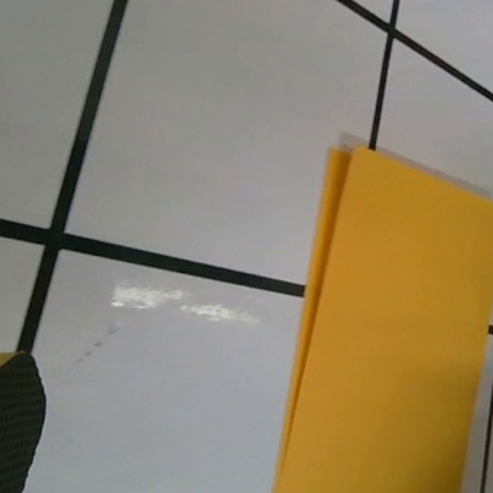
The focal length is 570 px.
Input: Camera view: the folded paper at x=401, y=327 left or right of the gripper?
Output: right
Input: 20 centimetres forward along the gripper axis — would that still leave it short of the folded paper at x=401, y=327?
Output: no
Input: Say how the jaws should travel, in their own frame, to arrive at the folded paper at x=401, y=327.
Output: 4.2 centimetres to the right, 7.2 centimetres down, 9.4 centimetres forward
